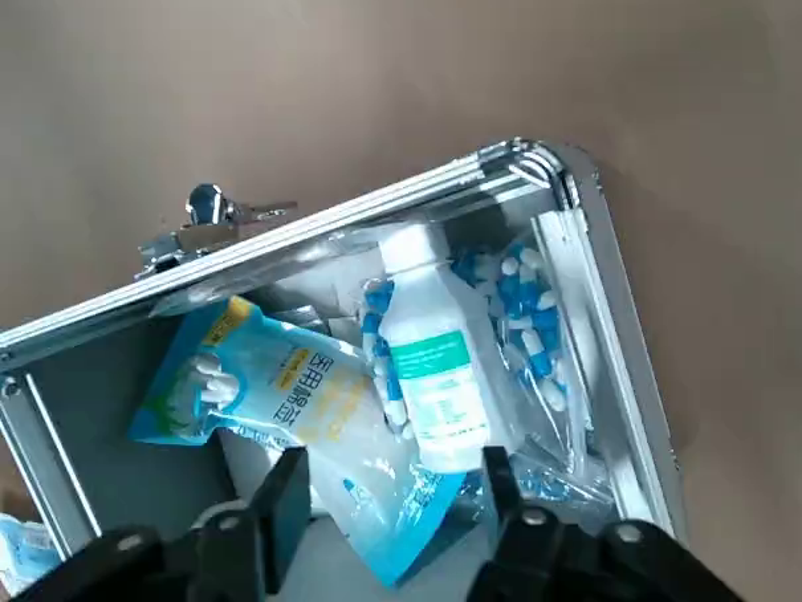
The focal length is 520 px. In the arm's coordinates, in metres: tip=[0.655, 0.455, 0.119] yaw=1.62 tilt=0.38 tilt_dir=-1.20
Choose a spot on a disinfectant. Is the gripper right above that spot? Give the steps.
Disinfectant: pixel (431, 365)
Going straight down, the gripper lands at: (448, 399)
Offset right in the image ≈ -0.007 m
Offset up in the image ≈ 0.012 m
Image right, in the arm's axes = (cos(yaw), sin(yaw)) = (cos(1.62), sin(1.62)) = (-0.049, 0.999)
Image up, in the arm's axes = (-sin(yaw), cos(yaw)) = (-0.999, -0.049)
Move = offset right · image right + offset up · image up = -0.007 · (-0.049, 0.999) + 0.012 · (-0.999, -0.049) = (-0.012, -0.008) m
Goal = tip + move = (0.655, 0.455) + (-0.012, -0.008) = (0.643, 0.447) m
Length of the move = √((-0.012)² + (-0.008)²) = 0.014 m
Lined up (within 0.02 m)? 0.014 < 0.02, so yes
